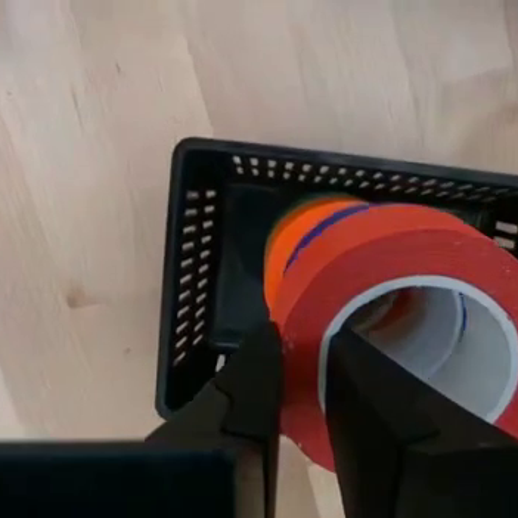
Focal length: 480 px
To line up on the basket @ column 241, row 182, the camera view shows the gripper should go up.
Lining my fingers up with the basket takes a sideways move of 0.8in left.
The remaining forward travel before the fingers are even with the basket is 5.0in.
